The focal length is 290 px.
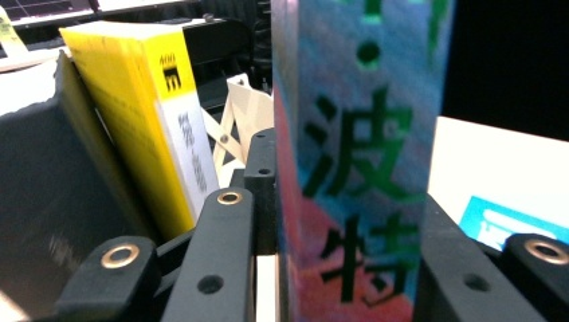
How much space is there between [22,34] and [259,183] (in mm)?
1670

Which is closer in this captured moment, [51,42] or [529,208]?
[529,208]

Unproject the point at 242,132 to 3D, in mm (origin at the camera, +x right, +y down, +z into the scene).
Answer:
(-43, -29, 304)

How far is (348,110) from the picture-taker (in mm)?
42

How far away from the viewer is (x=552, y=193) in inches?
12.57

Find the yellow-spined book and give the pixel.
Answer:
(171,126)

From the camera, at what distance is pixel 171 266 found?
7.2 cm

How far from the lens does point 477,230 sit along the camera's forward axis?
0.233 m

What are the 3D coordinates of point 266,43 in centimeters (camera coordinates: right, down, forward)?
(-10.0, -69.7, 173.0)

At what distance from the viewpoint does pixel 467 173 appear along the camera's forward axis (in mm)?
362

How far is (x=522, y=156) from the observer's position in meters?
0.383

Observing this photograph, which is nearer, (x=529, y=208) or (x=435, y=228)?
(x=435, y=228)

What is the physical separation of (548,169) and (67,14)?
1839 millimetres

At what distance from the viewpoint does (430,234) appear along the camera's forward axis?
6.5cm

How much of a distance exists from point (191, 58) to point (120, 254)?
137.1 centimetres

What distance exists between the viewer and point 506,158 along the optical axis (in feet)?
1.248

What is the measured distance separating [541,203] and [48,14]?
184.1 centimetres

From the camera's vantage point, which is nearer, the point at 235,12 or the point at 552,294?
the point at 552,294
